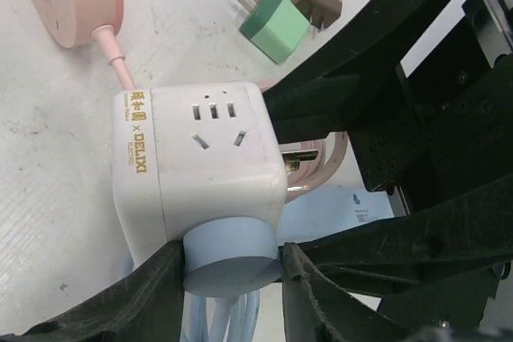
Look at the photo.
Input: If the green plug were moved slightly rightward in the frame, would it get farther from the white adapter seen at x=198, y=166 in the image?
Output: Yes.
Input: If the two objects were actually the same size, which would look smaller in the image, the green plug or the white adapter?
Output: The green plug.
Input: With image x growing to the right, if the target is the white adapter and the gripper is at the green plug, is the error (target x minus gripper x) negative or positive?
Output: Negative.
Input: If the green plug were perfectly sharp in this shot, would any blur on the white adapter come from it being in front of the focus or behind the focus?
Output: In front of the focus.
